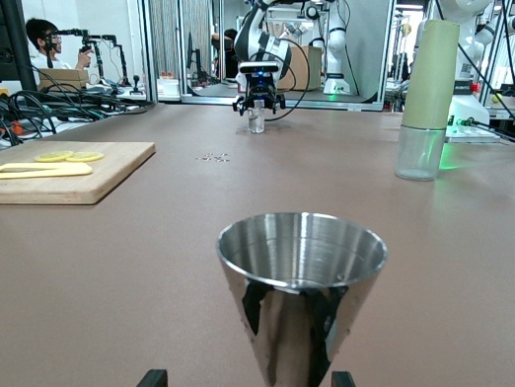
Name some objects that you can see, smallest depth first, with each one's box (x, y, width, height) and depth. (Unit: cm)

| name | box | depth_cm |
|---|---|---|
| light green cylinder | [403, 20, 57, 109] | 57.6 |
| small clear glass | [395, 125, 51, 56] | 61.3 |
| small clear glass | [248, 100, 17, 33] | 104.9 |

